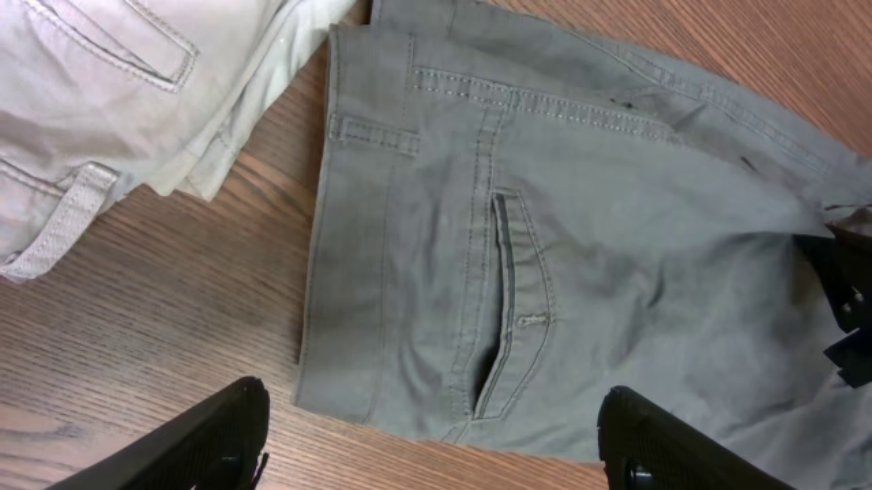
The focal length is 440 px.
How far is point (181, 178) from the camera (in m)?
0.205
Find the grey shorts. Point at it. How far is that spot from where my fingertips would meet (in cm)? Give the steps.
Where the fingertips would meet: at (433, 402), depth ≈ 9.5 cm
Grey shorts: at (570, 191), depth ≈ 26.9 cm
Forward = object depth − fingertip depth = 26.9 − 9.5 = 17.4 cm
Right of the fingertips ≈ 8.1 cm
Down from the fingertips ≈ -6.7 cm
Distance = √(forward² + right² + down²) = √(17.4² + 8.1² + (-6.7)²) = 20.3 cm
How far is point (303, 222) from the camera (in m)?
0.235
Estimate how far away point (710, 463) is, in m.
0.062
